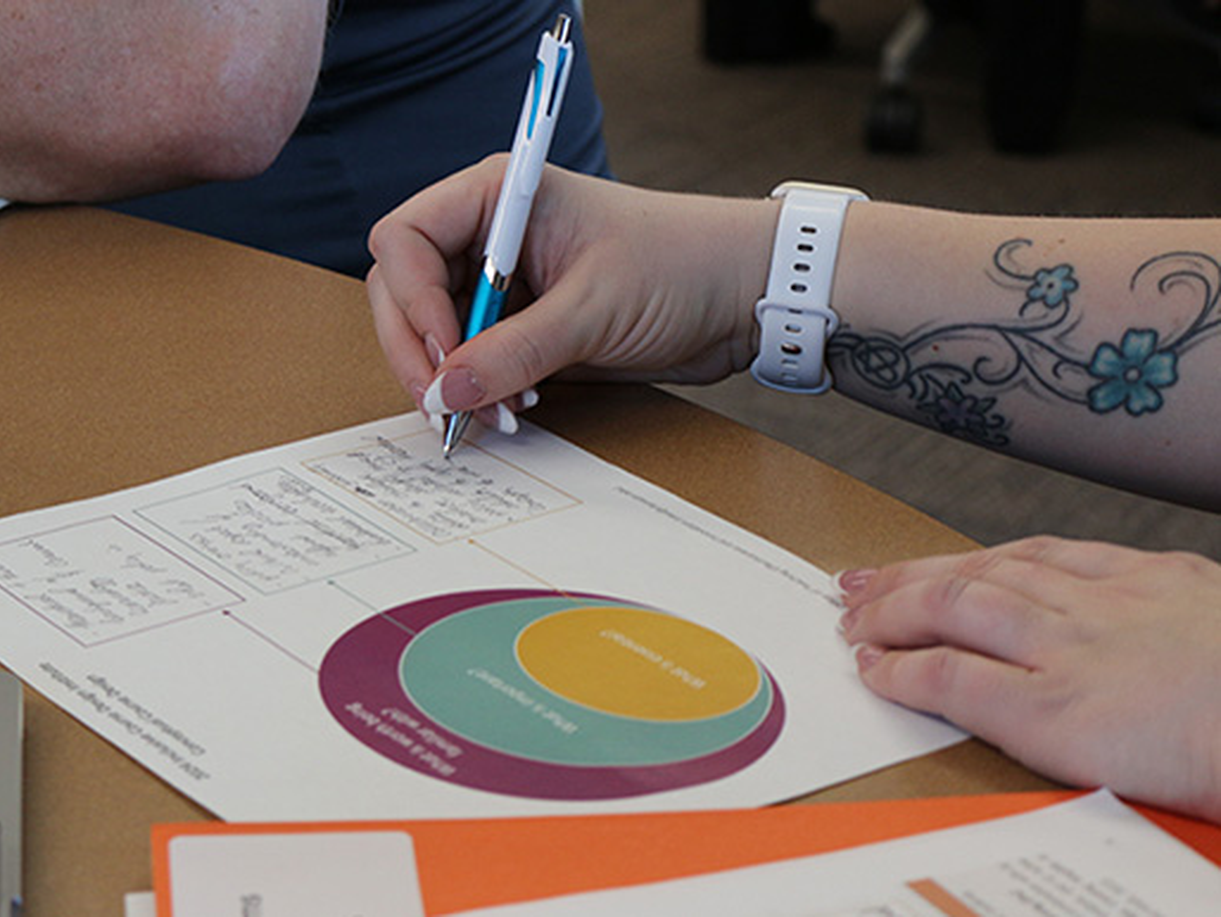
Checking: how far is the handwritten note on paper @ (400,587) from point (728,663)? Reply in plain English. Going straight from the handwritten note on paper @ (400,587) to point (728,663) covers 8.7 centimeters.
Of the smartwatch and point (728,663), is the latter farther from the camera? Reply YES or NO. NO
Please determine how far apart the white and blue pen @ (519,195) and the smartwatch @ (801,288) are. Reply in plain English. Between the white and blue pen @ (519,195) and the smartwatch @ (801,288), the distance is 9.5 centimeters.
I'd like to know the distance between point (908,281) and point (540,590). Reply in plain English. Measured in 3D, the distance from point (908,281) to point (540,590) is 17.6 centimeters.
